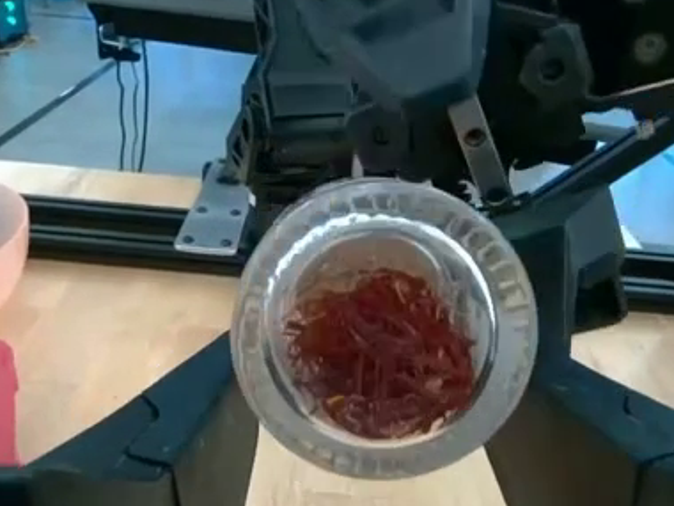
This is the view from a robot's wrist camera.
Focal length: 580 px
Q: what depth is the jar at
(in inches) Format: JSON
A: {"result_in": 2.8}
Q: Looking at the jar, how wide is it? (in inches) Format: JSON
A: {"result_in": 1.5}
